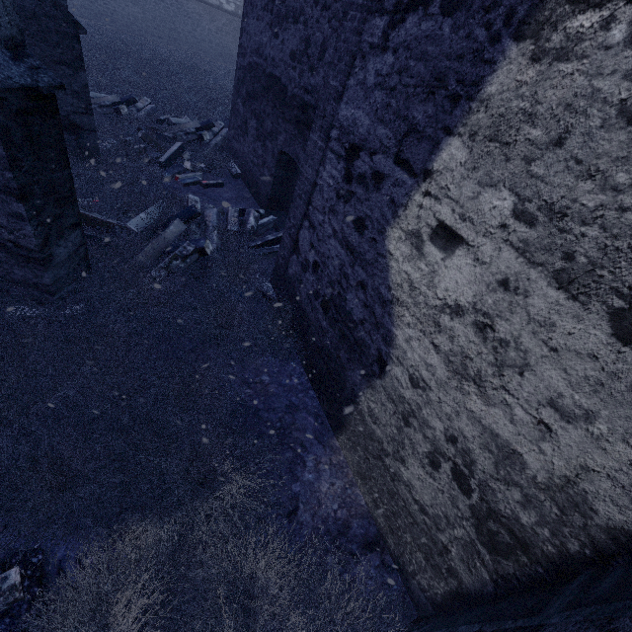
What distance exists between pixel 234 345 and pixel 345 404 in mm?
1536

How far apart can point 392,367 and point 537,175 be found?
5.31 ft

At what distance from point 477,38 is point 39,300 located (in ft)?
14.4

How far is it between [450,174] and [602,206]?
88 centimetres

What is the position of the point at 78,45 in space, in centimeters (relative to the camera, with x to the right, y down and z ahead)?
(-346, -394, 461)

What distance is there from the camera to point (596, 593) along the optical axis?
1279mm

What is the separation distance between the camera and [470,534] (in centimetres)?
209

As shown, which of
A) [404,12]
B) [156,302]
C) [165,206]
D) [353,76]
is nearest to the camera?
[404,12]

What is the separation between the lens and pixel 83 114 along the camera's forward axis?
514cm

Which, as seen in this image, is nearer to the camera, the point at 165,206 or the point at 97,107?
the point at 165,206

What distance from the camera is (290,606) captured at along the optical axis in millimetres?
2041

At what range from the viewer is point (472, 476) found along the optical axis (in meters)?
2.05

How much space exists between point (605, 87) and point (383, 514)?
3224 millimetres

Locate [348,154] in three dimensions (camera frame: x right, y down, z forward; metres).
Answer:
(0.31, -1.53, 3.00)

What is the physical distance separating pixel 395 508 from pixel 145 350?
2807 mm

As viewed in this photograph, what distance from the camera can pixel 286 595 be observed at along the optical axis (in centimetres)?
212

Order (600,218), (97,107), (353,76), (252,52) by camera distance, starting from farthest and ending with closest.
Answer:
1. (97,107)
2. (252,52)
3. (353,76)
4. (600,218)

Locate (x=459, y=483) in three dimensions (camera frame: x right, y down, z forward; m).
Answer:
(0.97, 1.13, 2.14)

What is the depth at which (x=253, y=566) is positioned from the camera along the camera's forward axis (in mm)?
2254

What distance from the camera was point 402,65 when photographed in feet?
7.75

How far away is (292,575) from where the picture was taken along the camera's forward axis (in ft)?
7.18

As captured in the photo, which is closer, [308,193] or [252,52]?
[308,193]

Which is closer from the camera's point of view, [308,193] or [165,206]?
[308,193]
